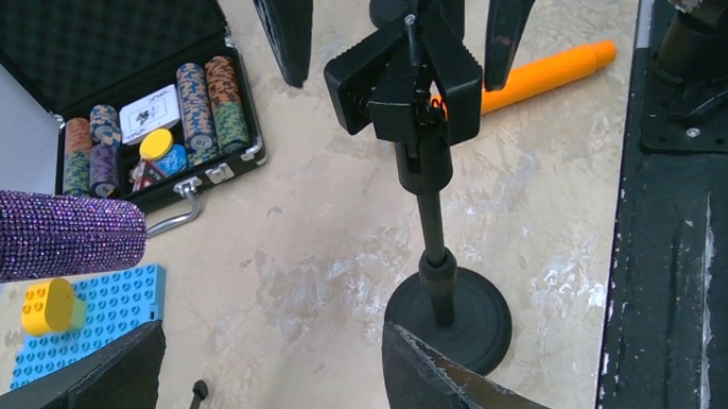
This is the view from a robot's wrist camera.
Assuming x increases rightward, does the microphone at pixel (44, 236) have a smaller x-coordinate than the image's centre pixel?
Yes.

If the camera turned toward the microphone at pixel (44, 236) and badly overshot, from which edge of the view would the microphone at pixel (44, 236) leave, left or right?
Right.

